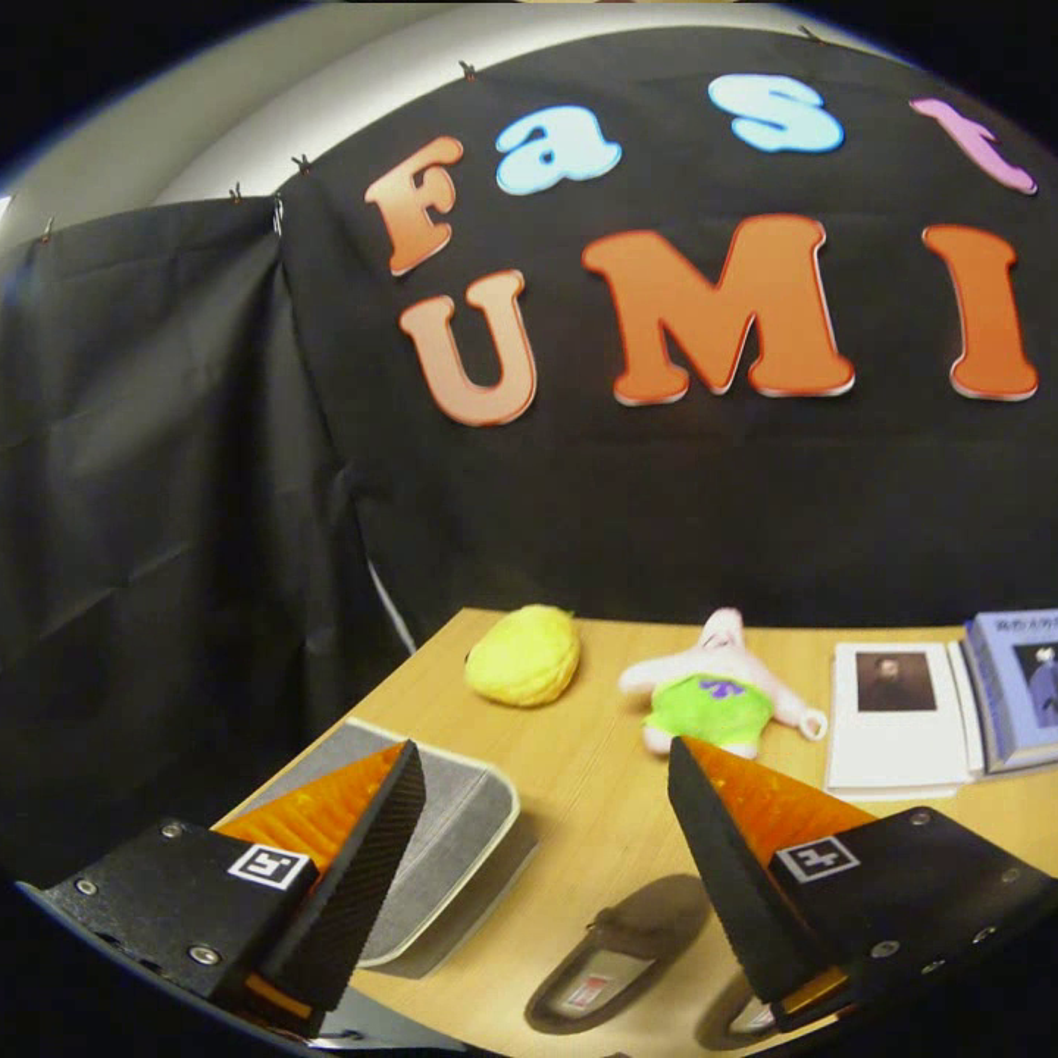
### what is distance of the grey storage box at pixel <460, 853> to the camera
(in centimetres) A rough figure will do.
The camera is separated from the grey storage box at pixel <460, 853> by 30cm.

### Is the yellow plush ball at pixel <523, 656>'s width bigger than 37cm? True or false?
False.

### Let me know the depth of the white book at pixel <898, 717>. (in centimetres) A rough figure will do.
In this image, the depth of the white book at pixel <898, 717> is roughly 42cm.

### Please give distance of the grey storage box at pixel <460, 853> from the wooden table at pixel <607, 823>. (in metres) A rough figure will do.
The segment joining the grey storage box at pixel <460, 853> and the wooden table at pixel <607, 823> has a length of 0.21m.

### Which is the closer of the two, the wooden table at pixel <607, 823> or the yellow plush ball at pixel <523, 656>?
Of the wooden table at pixel <607, 823> and the yellow plush ball at pixel <523, 656>, the lower depth value goes to the wooden table.

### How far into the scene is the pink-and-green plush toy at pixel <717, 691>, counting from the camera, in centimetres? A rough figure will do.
From the viewpoint of this photo, the pink-and-green plush toy at pixel <717, 691> is 47cm away.

